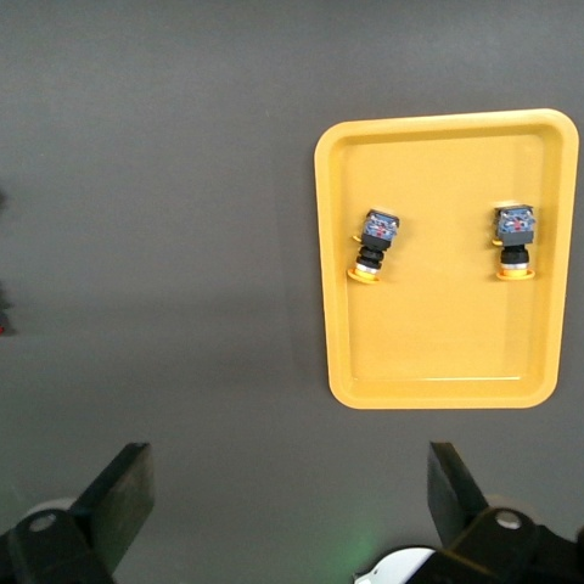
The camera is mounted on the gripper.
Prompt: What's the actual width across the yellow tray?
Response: approximately 267 millimeters

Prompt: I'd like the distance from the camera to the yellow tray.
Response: approximately 570 millimeters

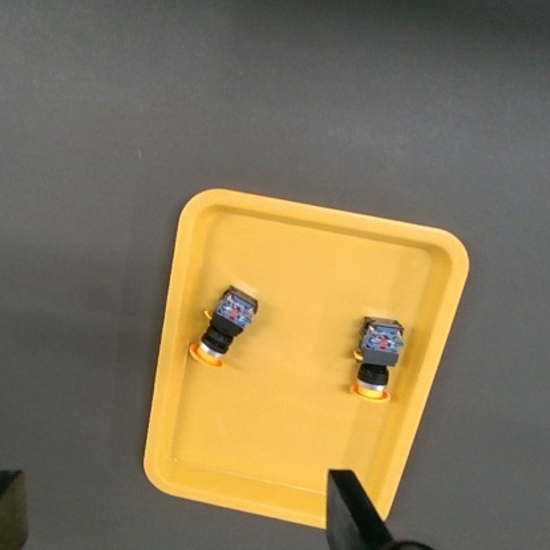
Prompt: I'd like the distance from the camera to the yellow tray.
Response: approximately 565 millimeters

